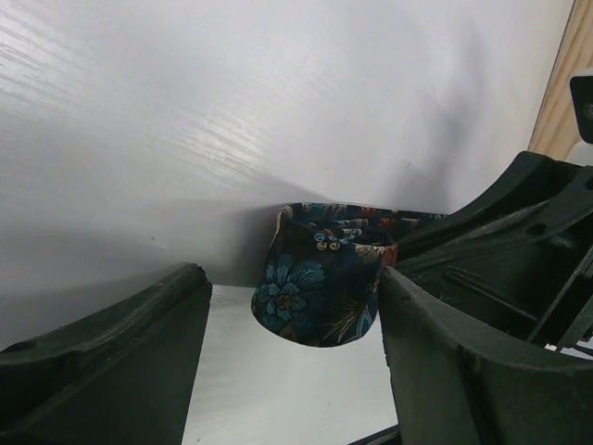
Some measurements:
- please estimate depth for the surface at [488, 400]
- ~2.2 in.
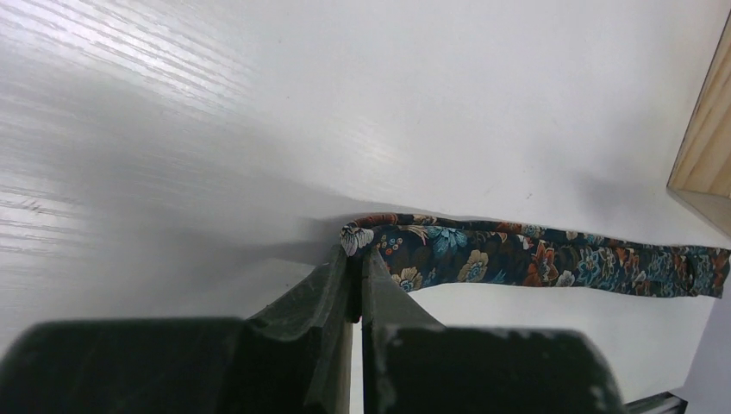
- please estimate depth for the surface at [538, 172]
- ~9.6 in.
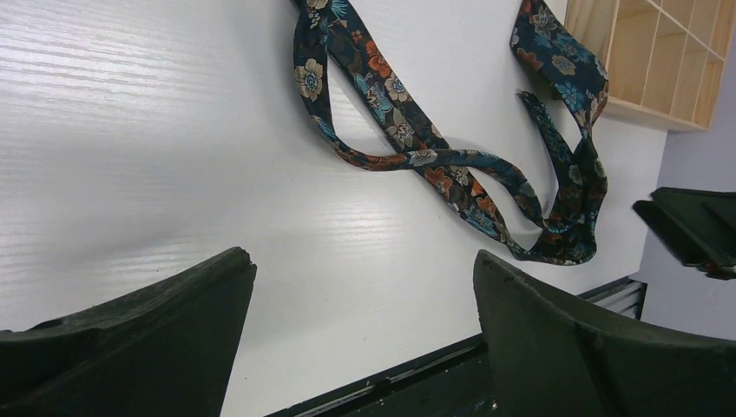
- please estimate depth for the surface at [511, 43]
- ~13.9 in.
